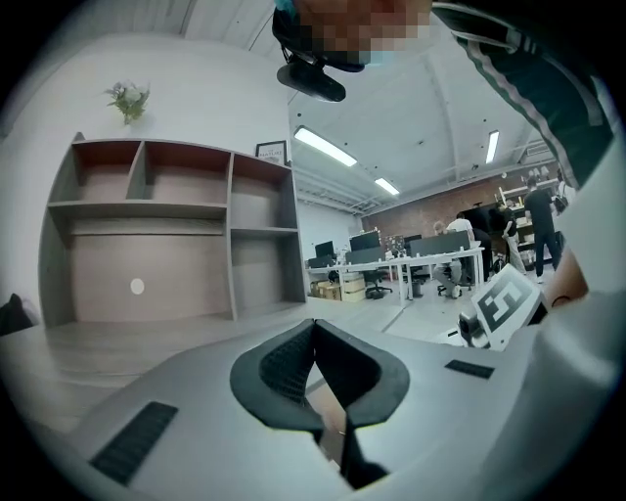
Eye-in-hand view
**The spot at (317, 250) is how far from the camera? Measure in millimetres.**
3818 millimetres

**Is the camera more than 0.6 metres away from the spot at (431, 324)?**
Yes

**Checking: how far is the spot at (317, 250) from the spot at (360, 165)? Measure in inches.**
92.3 inches

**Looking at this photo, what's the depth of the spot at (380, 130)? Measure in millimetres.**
2034 millimetres

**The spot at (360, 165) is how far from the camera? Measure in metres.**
3.074 metres

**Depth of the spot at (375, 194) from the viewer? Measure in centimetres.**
447.5 centimetres

